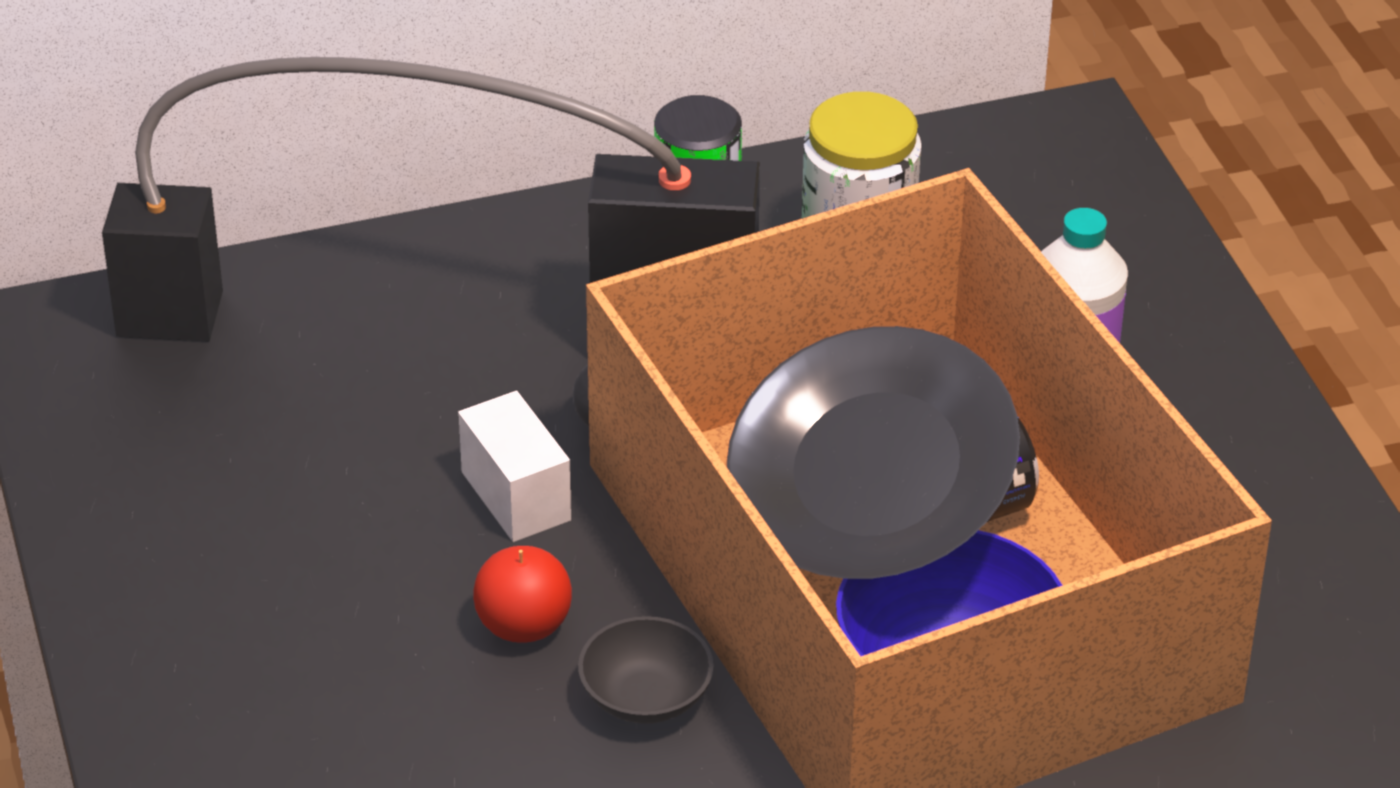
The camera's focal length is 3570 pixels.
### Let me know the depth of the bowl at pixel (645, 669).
~2.41 meters.

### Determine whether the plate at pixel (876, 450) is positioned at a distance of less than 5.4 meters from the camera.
Yes.

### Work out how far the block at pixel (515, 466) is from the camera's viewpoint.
~2.48 meters.

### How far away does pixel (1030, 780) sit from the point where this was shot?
~2.34 meters.

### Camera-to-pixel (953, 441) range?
~2.43 meters.

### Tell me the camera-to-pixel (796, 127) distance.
~3.05 meters.

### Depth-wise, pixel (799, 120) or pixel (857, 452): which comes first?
Pixel (857, 452).

